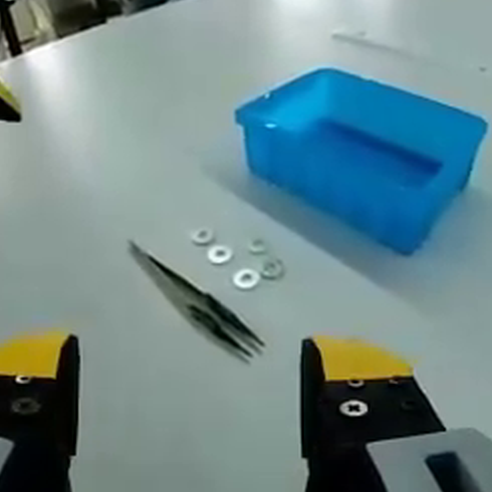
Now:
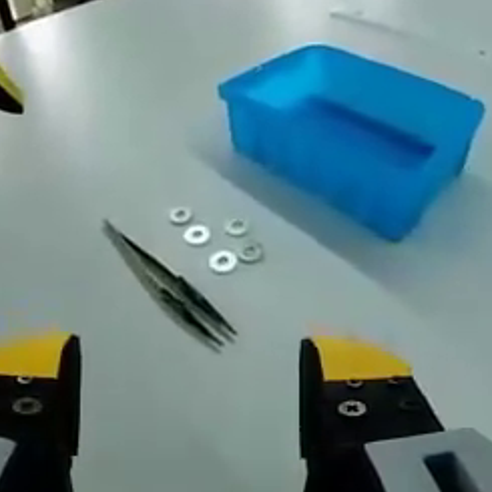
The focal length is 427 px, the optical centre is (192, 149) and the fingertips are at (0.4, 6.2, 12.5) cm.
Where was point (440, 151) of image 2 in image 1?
[447, 168]
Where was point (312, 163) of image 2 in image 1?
[325, 183]
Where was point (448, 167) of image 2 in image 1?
[453, 183]
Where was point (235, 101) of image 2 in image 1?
[251, 125]
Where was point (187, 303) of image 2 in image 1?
[215, 318]
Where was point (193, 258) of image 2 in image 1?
[218, 276]
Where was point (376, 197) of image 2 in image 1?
[387, 213]
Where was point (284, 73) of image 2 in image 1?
[295, 97]
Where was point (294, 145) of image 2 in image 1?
[308, 166]
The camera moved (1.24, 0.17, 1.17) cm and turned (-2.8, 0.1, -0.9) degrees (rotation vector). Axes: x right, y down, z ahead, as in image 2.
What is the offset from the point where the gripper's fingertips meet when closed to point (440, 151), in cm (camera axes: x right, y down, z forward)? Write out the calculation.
Match in image 1: (447, 168)
Lens distortion: too large to triangulate
Estimated depth ≈ 21.3 cm
Right of the camera ≈ 14.1 cm
Down from the camera ≈ 0.1 cm
From the fingertips = (right, down, depth) − fingertips = (14.1, 0.1, 21.3) − (0.4, 6.2, 12.5) = (13.7, -6.1, 8.8) cm
Is that point where the fingertips would close? no
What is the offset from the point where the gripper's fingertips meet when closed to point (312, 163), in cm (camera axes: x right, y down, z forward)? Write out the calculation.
Match in image 1: (325, 183)
Lens distortion: too large to triangulate
Estimated depth ≈ 26.6 cm
Right of the camera ≈ 7.7 cm
Down from the camera ≈ 0.9 cm
From the fingertips = (right, down, depth) − fingertips = (7.7, 0.9, 26.6) − (0.4, 6.2, 12.5) = (7.3, -5.3, 14.1) cm
Is that point where the fingertips would close? no
